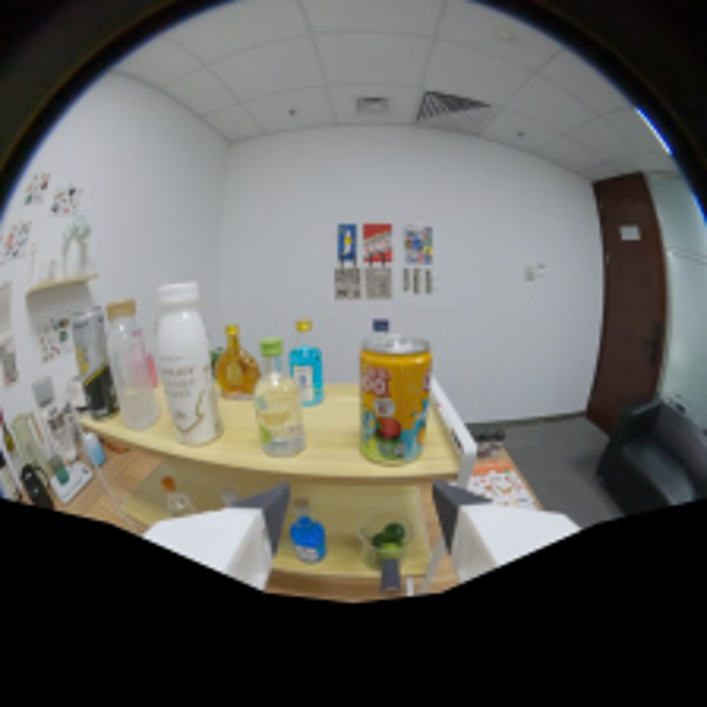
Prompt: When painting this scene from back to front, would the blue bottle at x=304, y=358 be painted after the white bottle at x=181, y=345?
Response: no

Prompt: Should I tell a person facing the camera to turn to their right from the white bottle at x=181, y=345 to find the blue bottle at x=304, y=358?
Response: no

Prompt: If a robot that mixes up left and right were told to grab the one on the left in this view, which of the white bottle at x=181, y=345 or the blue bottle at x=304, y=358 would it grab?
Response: the blue bottle

